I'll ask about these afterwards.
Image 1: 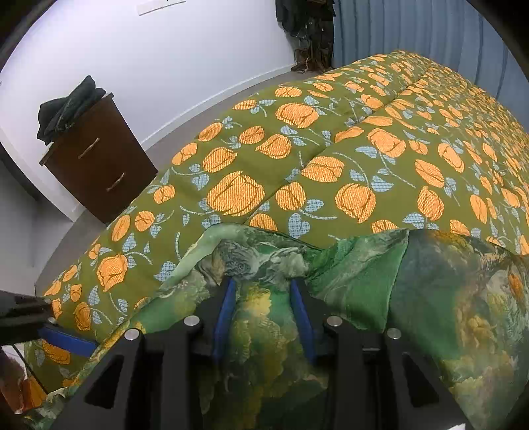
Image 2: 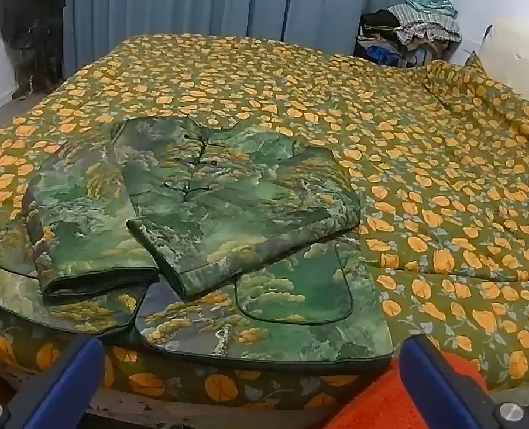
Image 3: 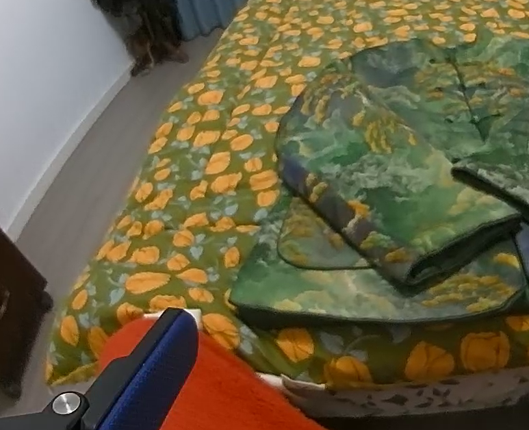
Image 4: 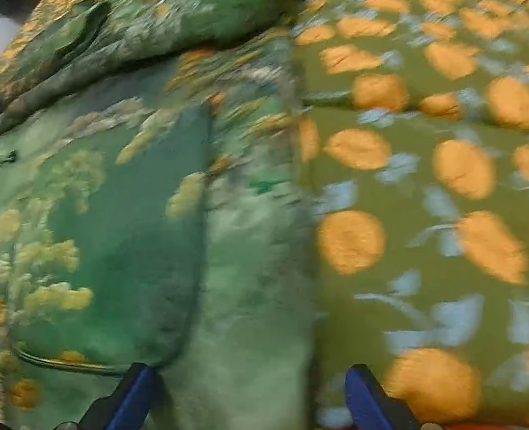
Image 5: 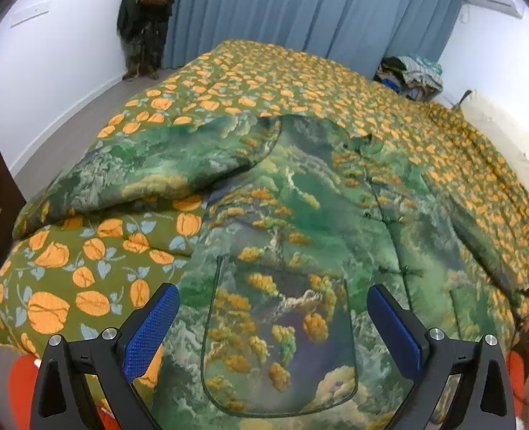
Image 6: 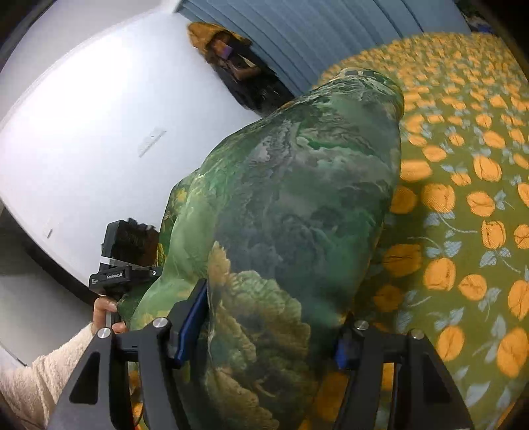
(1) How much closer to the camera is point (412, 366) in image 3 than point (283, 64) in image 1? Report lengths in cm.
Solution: 114.3 cm.
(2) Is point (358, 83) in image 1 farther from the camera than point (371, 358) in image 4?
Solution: Yep.
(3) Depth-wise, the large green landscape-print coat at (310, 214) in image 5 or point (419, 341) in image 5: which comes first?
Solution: Point (419, 341) in image 5.
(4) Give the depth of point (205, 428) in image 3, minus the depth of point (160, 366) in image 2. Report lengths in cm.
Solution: -6.5 cm.
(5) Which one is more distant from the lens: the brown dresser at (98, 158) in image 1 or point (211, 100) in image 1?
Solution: Point (211, 100) in image 1.
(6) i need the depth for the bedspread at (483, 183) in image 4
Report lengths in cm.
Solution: 14.0 cm.
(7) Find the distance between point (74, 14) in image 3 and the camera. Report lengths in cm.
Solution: 201.5 cm.
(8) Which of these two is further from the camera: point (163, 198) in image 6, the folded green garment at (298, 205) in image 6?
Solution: Point (163, 198) in image 6.
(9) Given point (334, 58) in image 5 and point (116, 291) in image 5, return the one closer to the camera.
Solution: Point (116, 291) in image 5.
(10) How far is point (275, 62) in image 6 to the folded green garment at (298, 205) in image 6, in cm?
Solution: 243.8 cm.
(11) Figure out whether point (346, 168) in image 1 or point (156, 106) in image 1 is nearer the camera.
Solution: Point (346, 168) in image 1.
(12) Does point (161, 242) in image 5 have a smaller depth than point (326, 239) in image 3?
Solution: Yep.
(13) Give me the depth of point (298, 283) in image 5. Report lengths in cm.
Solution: 22.4 cm.
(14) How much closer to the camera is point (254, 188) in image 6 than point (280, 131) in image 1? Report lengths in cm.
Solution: 11.9 cm.
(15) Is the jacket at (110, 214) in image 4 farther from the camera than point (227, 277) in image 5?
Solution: Nope.
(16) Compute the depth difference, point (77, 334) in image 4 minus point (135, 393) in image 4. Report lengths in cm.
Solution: 3.5 cm.
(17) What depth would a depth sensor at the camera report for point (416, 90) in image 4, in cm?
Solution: 17.8 cm.
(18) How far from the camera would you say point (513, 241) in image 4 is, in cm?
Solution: 12.0 cm.
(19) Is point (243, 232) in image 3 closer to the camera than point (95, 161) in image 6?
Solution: Yep.
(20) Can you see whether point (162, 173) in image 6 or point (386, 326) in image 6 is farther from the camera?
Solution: Point (162, 173) in image 6.
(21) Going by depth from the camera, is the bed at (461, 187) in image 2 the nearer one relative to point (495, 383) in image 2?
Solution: Nope.
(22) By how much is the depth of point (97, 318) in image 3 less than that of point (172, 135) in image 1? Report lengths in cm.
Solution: 79.4 cm.
